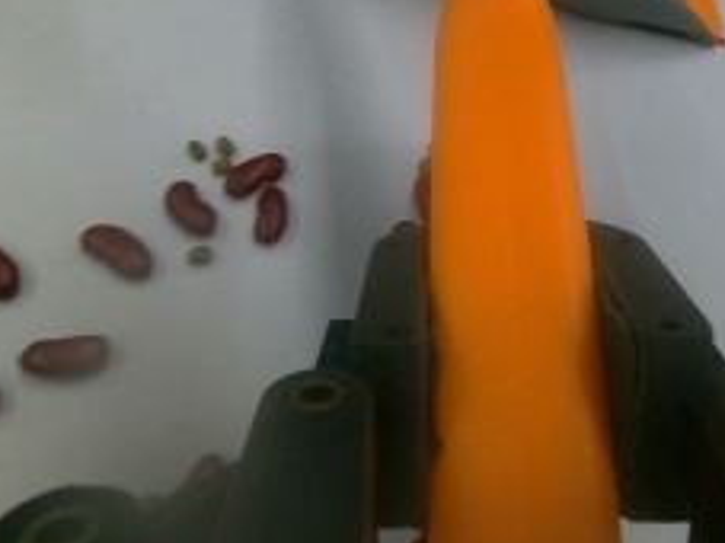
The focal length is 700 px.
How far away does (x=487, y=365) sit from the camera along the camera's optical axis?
8.2 cm

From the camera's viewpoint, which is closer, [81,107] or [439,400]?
[439,400]

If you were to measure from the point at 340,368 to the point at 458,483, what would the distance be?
0.061ft

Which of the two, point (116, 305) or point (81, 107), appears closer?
point (116, 305)

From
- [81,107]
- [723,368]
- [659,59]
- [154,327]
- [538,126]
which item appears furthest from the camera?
[659,59]

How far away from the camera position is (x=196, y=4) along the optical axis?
200 mm

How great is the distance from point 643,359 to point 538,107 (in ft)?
0.129

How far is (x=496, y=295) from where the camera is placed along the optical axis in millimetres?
85

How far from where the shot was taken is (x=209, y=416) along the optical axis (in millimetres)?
145

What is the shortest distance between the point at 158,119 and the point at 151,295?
1.94 inches

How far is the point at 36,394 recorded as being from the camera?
0.144 metres

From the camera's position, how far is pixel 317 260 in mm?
164

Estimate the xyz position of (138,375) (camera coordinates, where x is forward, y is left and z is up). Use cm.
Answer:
(14.8, 4.5, -2.1)

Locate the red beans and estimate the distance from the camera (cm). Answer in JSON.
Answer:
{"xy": [119, 250], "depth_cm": 16.0}

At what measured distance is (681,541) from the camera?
13.7 cm

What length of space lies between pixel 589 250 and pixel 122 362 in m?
0.100

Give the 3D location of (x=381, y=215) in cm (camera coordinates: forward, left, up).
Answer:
(17.1, -0.5, 1.4)

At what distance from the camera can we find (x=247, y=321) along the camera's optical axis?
0.155m
